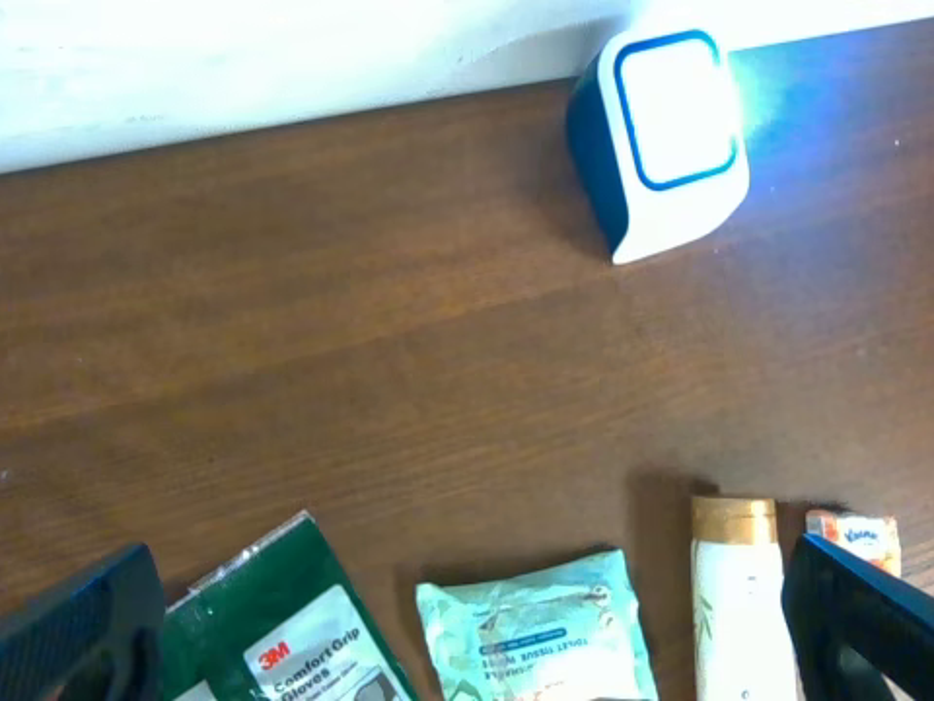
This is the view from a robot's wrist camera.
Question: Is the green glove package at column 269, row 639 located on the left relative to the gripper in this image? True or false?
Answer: true

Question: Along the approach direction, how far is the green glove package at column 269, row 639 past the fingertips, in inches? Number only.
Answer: 6.3

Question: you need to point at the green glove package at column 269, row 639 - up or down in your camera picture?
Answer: down

